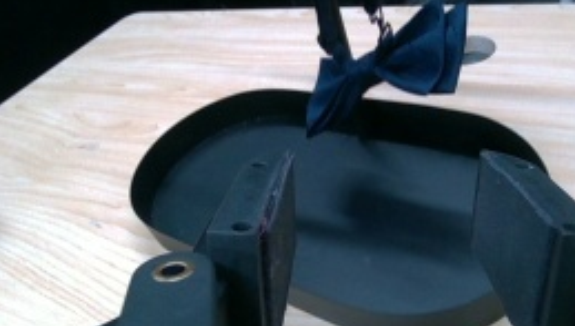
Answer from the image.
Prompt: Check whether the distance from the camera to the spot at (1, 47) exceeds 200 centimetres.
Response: no

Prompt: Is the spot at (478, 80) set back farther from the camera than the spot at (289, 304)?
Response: yes

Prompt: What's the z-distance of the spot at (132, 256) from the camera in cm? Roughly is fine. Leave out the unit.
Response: 35

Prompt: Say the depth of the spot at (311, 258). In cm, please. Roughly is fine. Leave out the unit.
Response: 29

